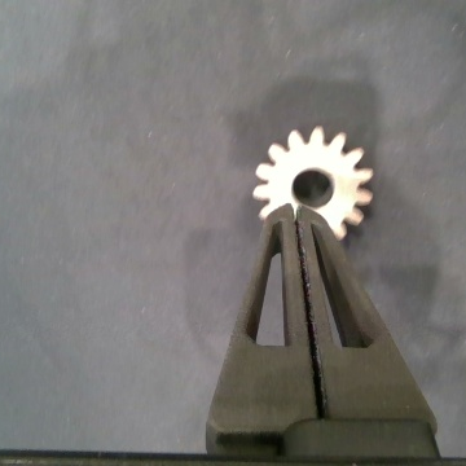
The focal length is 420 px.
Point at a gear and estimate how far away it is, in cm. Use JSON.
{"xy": [313, 179], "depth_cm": 16.7}
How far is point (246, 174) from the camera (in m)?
0.174
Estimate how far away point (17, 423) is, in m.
0.219
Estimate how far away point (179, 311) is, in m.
0.195
